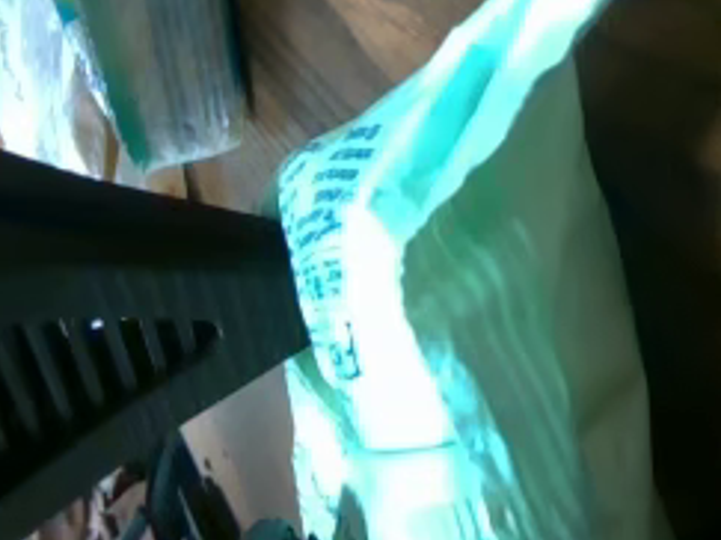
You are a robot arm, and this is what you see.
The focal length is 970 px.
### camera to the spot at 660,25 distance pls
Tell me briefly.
7.4 centimeters from the camera.

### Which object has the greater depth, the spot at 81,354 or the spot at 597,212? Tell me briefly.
The spot at 81,354, it's more distant.

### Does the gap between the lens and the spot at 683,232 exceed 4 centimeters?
Yes.

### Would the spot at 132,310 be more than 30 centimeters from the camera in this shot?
No.

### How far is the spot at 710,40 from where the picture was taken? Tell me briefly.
About 6.9 centimeters.

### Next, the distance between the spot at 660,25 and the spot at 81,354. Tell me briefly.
Close to 10.4 centimeters.

